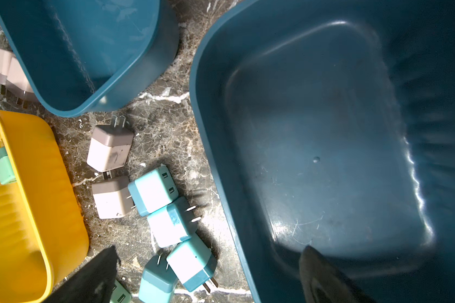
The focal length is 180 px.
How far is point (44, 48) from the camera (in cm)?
21.8
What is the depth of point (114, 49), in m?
0.231
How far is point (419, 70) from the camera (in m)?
0.132
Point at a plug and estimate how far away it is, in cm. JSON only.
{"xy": [192, 261], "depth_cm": 20.2}
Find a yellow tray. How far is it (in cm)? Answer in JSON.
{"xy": [21, 226], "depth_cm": 31.2}
